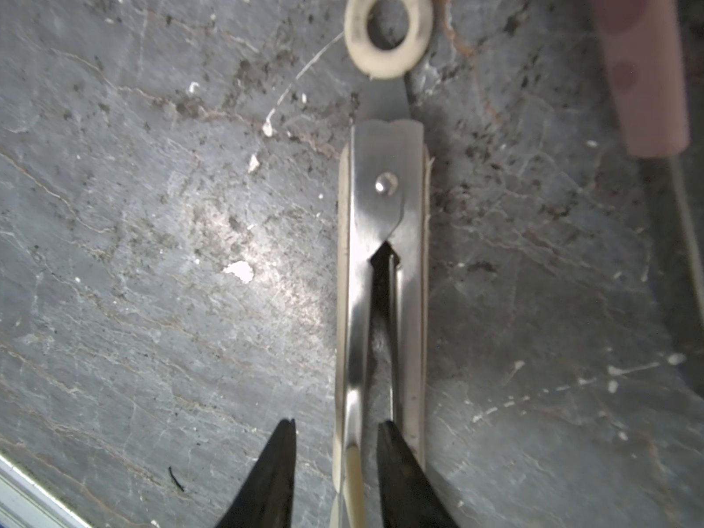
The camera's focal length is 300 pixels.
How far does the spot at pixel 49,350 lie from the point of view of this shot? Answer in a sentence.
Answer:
It's about 5.5 in away.
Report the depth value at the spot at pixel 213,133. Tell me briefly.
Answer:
Around 4.0 in.
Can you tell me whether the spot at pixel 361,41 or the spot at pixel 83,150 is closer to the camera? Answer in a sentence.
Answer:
That would be the spot at pixel 361,41.
